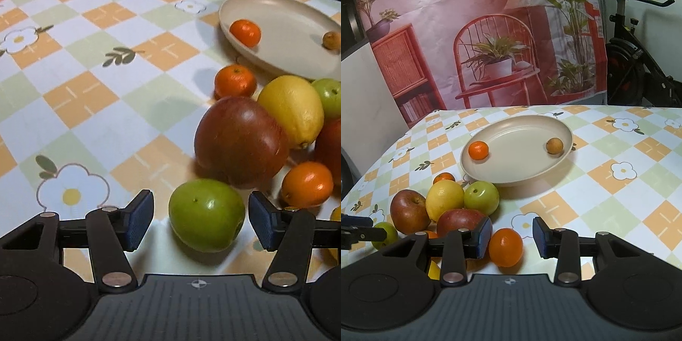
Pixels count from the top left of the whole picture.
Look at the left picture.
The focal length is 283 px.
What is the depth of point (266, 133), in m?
0.181
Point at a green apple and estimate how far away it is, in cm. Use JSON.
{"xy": [331, 99], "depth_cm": 23.7}
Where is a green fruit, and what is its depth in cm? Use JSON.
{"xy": [207, 215], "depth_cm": 15.4}
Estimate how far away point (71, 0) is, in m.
0.358
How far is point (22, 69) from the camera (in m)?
0.260
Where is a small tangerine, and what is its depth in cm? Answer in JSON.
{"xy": [245, 32], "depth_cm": 30.1}
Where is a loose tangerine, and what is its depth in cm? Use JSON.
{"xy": [235, 81], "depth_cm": 24.6}
